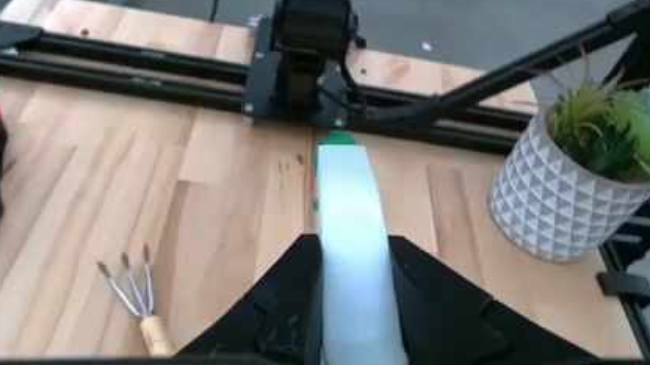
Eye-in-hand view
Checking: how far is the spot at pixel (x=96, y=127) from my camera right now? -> The spot at pixel (x=96, y=127) has a depth from the camera of 55.1 cm.
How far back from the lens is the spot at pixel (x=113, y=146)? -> In camera coordinates, the spot at pixel (x=113, y=146) has a depth of 53.7 cm.
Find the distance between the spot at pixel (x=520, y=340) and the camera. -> The camera's distance to the spot at pixel (x=520, y=340) comes out to 6.3 cm.
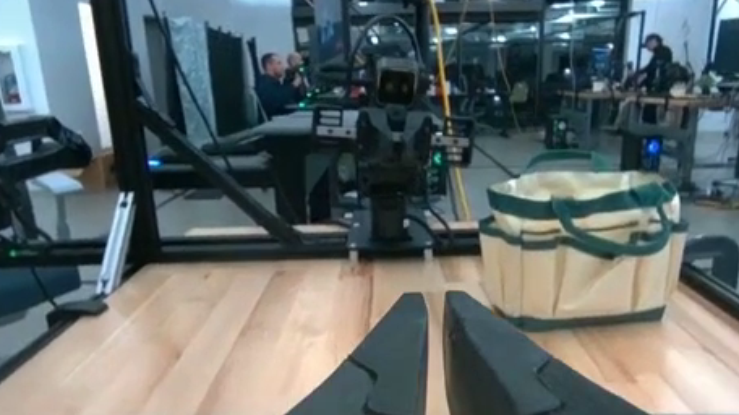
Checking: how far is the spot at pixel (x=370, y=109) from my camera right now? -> The spot at pixel (x=370, y=109) has a depth from the camera of 59.0 cm.
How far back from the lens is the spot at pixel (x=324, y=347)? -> In camera coordinates, the spot at pixel (x=324, y=347) has a depth of 51.6 cm.
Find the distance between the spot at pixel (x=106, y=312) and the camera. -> The camera's distance to the spot at pixel (x=106, y=312) comes out to 62.1 cm.
